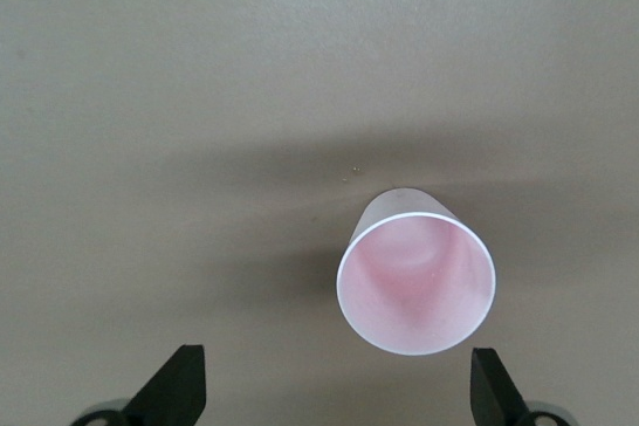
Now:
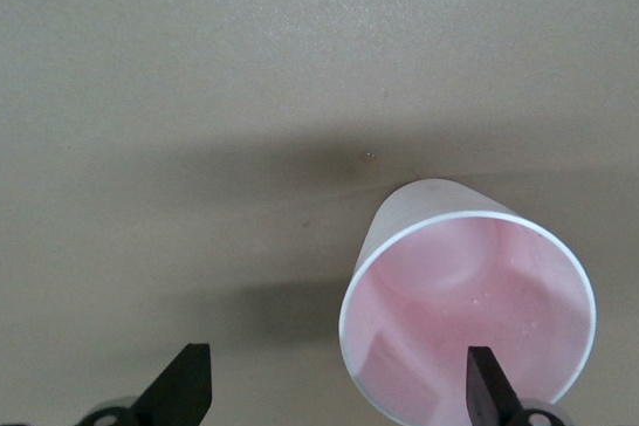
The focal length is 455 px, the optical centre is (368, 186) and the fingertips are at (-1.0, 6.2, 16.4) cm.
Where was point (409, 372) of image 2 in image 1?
[383, 318]
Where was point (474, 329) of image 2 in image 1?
[430, 293]
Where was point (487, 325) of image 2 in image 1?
[439, 290]
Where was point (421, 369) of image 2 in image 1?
[392, 317]
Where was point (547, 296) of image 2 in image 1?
[474, 272]
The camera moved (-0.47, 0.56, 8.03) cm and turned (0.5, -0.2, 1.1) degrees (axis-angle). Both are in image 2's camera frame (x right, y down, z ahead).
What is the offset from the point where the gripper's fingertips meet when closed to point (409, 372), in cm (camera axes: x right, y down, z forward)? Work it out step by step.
In image 1: (383, 318)
Lens distortion: small
Corrected for the turn = (383, 318) rotated by (-0.5, 0.2, -1.1) degrees = (387, 322)
Shift in y = 322 − 372 = -50 px
Pixels from centre = 322 − 186 = 136 px
Depth = (focal length × move down − pixels from centre × move ahead) / shift = (455 × 0.56 − 136 × 8.03) / (-50) = (254.8 − 1092.08) / (-50) = -837.28 / (-50) = 16.7 cm
Right of the camera = (x − centre x) × depth / focal length = (409 − 368) × 16.7 / 455 = 1.5 cm
Down from the camera = (y − centre y) × depth / focal length = (372 − 186) × 16.7 / 455 = 6.8 cm
From the fingertips = (right, down, depth) − fingertips = (1.5, 6.8, 16.7) − (-1.0, 6.2, 16.4) = (2.5, 0.6, 0.3) cm
Would closing now pinch that exact spot? maybe
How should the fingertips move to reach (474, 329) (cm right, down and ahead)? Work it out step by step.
In image 1: (430, 293)
Lens distortion: small
Corrected for the turn = (430, 293) rotated by (-0.5, 0.2, -1.1) degrees = (434, 296)
Shift in x = 434 − 474 = -40 px
Pixels from centre = 434 − 368 = 66 px
Depth = (focal length × move right − pixels from centre × move ahead) / shift = (455 × (-0.47) − 66 × 8.03) / (-40) = (-213.85 − 529.98) / (-40) = -743.83 / (-40) = 18.6 cm
Right of the camera = (x − centre x) × depth / focal length = (474 − 368) × 18.6 / 455 = 4.3 cm
Down from the camera = (y − centre y) × depth / focal length = (329 − 186) × 18.6 / 455 = 5.8 cm
From the fingertips = (right, down, depth) − fingertips = (4.3, 5.8, 18.6) − (-1.0, 6.2, 16.4) = (5.3, -0.4, 2.2) cm
Would closing now pinch that exact spot? no
